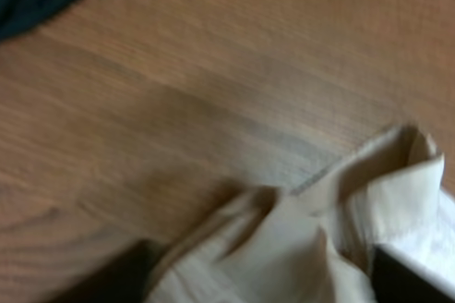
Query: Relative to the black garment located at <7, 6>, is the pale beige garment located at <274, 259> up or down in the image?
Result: down
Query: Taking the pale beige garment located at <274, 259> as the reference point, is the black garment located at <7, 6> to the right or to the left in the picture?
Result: left
